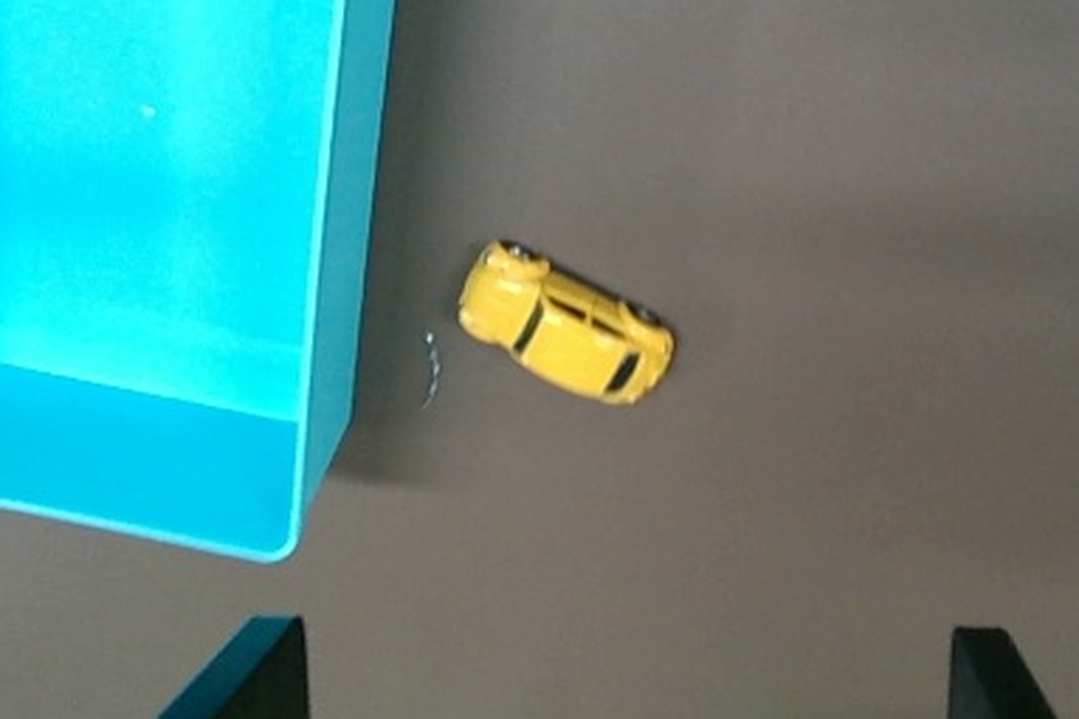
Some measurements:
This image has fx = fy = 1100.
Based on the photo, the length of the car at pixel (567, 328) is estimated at 10.8 centimetres.
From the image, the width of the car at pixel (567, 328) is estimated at 5.0 centimetres.
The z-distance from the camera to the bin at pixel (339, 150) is 45.2 centimetres.
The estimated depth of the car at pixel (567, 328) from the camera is 51.8 centimetres.
